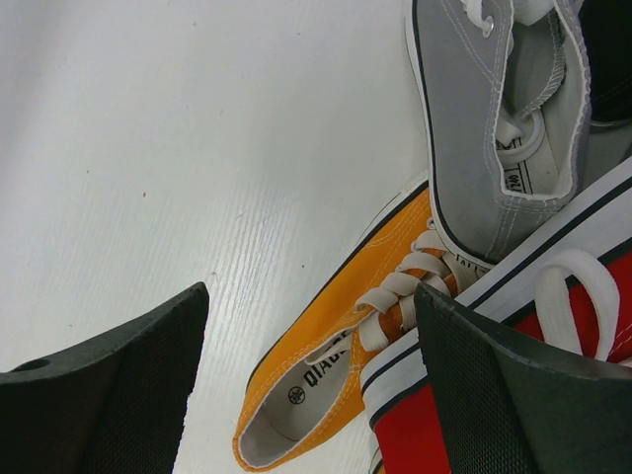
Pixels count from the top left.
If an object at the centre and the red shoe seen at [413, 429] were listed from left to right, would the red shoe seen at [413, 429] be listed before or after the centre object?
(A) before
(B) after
B

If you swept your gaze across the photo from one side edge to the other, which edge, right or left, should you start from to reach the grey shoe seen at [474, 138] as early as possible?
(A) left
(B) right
B

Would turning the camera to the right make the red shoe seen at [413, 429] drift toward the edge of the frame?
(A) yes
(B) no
B

